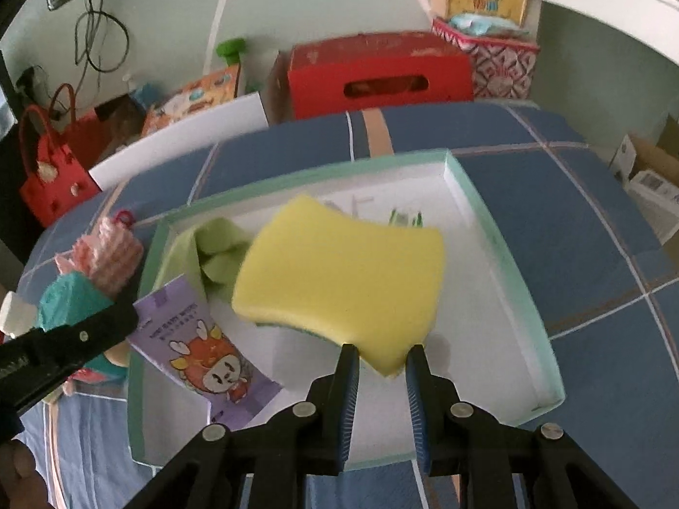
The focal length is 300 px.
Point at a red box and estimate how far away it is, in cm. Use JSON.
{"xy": [378, 73], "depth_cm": 42.7}
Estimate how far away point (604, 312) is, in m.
0.19
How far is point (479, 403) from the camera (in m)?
0.17
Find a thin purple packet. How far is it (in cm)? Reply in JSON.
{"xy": [204, 360], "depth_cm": 14.5}
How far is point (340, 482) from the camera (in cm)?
15.0
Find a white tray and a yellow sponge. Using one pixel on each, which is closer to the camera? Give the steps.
White tray: pixel (514, 272), depth ≈ 18.9 cm
Yellow sponge: pixel (344, 282), depth ≈ 12.6 cm
Comparison: 12.6 < 18.9
Closer: yellow sponge
